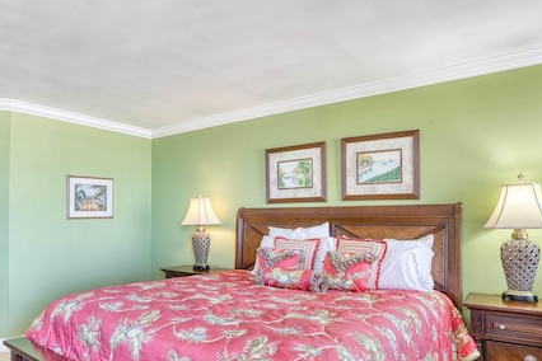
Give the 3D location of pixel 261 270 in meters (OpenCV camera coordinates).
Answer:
(-0.09, 0.75, 3.29)

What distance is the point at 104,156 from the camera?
487cm

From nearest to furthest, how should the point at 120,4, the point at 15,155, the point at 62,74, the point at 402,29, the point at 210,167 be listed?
the point at 120,4 < the point at 402,29 < the point at 62,74 < the point at 15,155 < the point at 210,167

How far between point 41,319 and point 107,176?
2676mm

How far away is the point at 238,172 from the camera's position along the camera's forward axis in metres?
4.65

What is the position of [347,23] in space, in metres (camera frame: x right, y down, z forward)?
(0.47, -0.98, 2.70)

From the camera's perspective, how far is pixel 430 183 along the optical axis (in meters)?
3.53

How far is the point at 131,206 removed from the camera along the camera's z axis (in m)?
5.13

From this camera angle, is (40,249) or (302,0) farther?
(40,249)

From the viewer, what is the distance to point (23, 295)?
3932 mm

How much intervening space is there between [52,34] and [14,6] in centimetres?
36

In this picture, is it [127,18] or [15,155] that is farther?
[15,155]

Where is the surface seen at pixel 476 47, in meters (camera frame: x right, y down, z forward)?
(1.45, -0.94, 3.13)

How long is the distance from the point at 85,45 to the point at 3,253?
8.06 feet

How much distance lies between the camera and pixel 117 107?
434 centimetres

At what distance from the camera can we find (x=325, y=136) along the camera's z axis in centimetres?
408

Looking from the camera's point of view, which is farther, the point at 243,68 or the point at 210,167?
the point at 210,167

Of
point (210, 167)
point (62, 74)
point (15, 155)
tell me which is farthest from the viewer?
point (210, 167)

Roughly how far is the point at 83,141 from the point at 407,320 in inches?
159

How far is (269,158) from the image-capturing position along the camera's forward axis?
4.40 meters

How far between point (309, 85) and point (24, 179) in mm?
3089

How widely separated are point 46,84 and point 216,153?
1966 mm

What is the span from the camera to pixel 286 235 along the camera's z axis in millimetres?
3781
